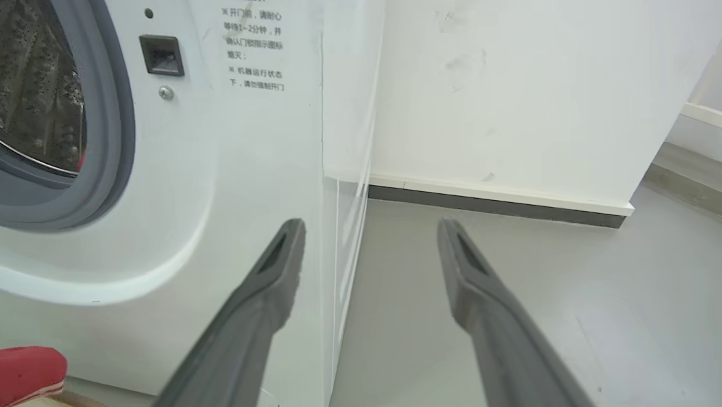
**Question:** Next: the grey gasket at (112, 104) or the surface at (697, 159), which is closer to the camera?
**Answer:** The grey gasket at (112, 104).

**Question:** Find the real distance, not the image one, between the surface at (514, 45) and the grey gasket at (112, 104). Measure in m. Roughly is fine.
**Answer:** About 0.69 m.

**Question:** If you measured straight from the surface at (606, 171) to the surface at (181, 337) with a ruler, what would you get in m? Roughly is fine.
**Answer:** About 0.91 m.

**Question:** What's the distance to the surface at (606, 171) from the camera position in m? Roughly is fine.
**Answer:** About 0.78 m.

